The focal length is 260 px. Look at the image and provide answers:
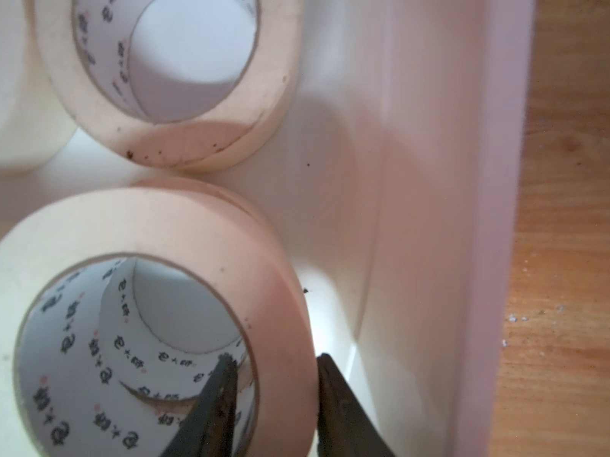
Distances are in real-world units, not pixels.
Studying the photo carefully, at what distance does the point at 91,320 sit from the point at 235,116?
0.106 m

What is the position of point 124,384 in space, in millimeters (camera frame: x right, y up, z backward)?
(-84, -67, -110)

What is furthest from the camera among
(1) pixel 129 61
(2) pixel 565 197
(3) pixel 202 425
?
(2) pixel 565 197

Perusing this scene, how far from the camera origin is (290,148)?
14.5 cm

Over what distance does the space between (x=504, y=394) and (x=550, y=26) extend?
0.196 meters

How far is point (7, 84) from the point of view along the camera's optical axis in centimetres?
9.8

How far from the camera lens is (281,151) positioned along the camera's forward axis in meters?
0.145

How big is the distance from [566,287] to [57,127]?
29.9cm

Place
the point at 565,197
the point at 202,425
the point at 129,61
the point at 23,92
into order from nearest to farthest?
the point at 202,425 → the point at 23,92 → the point at 129,61 → the point at 565,197

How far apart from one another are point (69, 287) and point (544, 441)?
0.874ft

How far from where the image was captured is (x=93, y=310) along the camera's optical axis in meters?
0.106

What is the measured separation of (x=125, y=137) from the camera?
105 mm

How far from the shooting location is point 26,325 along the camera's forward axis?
7.0 centimetres

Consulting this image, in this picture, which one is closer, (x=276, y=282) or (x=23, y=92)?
(x=276, y=282)

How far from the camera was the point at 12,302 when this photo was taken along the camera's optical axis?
0.068 metres

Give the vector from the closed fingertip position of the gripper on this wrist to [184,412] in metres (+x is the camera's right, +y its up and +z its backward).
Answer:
(-0.044, -0.029, -0.017)

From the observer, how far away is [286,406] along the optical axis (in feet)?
0.255

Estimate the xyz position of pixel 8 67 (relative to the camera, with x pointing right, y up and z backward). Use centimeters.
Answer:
(-13.2, 6.7, -9.7)

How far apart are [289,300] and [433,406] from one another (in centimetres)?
4.6

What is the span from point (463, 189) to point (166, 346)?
0.164 m

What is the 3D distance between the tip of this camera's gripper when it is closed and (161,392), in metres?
0.068

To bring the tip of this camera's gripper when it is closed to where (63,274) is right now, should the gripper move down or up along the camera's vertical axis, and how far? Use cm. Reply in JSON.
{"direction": "up", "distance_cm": 3.6}

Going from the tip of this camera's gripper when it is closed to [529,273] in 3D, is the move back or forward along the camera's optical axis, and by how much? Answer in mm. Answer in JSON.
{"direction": "forward", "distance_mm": 71}

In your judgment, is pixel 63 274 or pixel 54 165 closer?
pixel 63 274

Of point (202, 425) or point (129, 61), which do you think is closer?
point (202, 425)

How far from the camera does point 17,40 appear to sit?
0.097 metres

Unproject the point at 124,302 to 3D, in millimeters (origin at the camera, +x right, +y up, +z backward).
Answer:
(-101, -38, -132)
